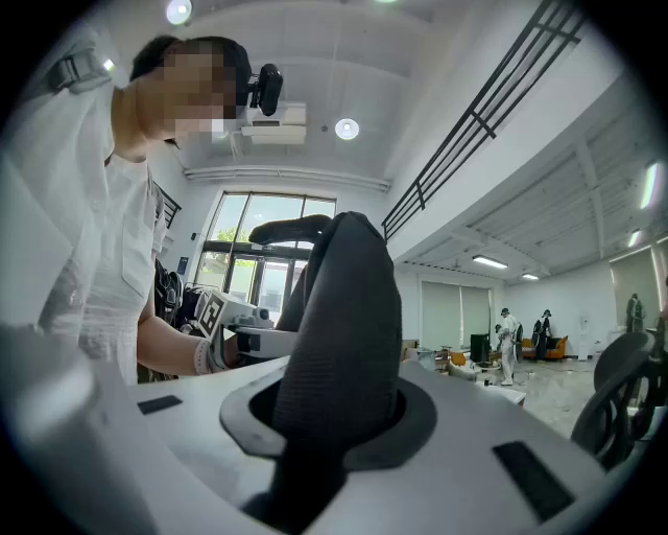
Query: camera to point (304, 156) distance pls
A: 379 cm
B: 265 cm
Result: A
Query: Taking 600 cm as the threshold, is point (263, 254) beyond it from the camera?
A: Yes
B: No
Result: B
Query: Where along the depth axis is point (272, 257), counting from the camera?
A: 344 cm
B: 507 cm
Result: A
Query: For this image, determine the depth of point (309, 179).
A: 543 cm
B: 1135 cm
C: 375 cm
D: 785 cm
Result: C
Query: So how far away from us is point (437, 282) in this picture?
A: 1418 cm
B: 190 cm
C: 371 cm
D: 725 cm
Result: C
